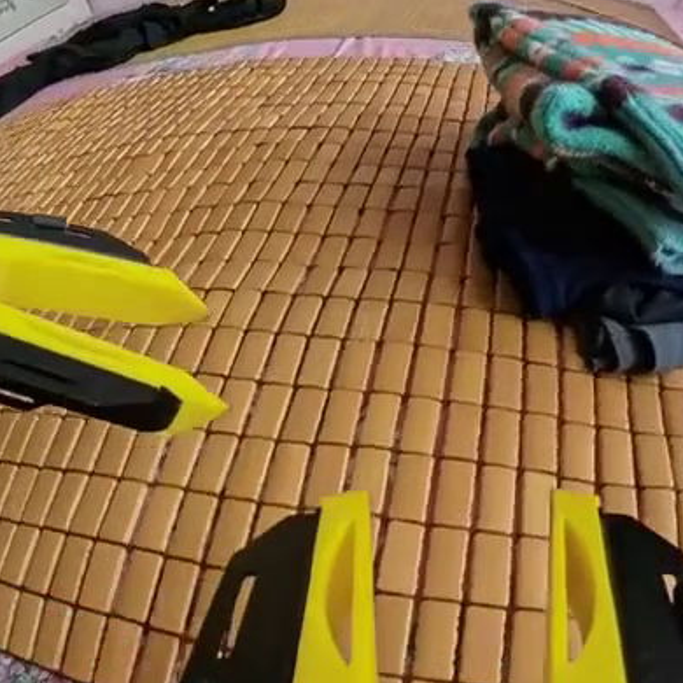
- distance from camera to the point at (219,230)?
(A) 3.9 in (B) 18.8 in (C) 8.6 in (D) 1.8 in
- (B) 18.8 in
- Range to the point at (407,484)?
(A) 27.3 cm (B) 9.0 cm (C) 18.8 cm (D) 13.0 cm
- (A) 27.3 cm
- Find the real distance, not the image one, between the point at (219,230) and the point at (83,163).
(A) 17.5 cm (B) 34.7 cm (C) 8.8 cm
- (B) 34.7 cm
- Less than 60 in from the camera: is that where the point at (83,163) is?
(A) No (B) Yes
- (B) Yes
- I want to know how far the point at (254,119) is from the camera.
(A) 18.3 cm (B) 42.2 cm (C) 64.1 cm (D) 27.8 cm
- (C) 64.1 cm
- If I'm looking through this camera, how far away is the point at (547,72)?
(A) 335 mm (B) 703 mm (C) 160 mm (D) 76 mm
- (A) 335 mm
